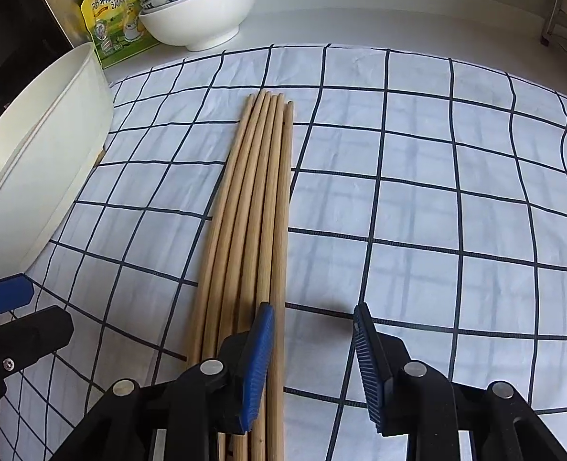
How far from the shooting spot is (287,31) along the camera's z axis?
273 mm

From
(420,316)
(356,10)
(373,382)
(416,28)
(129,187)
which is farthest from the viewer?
(356,10)

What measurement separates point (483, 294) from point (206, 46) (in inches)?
13.66

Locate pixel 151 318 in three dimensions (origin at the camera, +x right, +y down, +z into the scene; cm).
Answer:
(-7.3, 4.7, 14.4)

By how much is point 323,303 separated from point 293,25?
308 millimetres

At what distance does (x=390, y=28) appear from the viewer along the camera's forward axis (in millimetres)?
248

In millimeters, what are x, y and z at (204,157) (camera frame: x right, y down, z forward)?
(-54, -49, 191)

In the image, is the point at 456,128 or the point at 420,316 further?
the point at 456,128

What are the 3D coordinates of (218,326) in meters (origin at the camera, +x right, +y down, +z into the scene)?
(-0.032, 0.045, 0.133)

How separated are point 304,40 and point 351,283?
0.25m

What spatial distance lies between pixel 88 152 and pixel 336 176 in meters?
0.20

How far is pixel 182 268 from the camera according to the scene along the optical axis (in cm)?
15.5

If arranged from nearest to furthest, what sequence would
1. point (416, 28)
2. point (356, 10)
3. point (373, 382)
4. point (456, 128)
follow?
point (373, 382), point (456, 128), point (416, 28), point (356, 10)

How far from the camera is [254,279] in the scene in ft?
0.46

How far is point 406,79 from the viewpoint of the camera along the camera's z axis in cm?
17.4

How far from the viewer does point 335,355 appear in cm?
11.9

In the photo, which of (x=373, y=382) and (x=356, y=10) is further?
(x=356, y=10)

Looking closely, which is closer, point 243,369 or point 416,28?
point 243,369

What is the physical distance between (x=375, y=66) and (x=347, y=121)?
0.05 metres

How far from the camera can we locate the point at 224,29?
25.6cm

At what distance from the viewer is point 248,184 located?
166 mm

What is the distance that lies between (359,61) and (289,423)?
0.740 feet

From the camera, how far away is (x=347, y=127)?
0.18m
